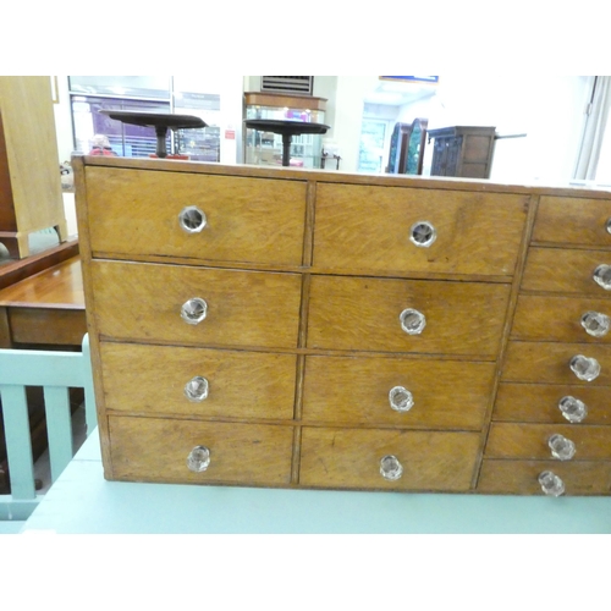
Comparing the antique furniture at 157,124 and the point at 348,347, the more distant object is the antique furniture at 157,124.
The point at 319,334 has a depth from the camera of 2.46 metres.
Going straight from the point at 478,201 to the antique furniture at 157,124 covers 1.70 metres.
The camera sees the point at 144,445 at a depth of 2.53 metres.
From the point at 348,347 to the point at 319,334 it is 0.14 metres.
Measured from the camera, the point at 478,201 is 2.38 metres away.
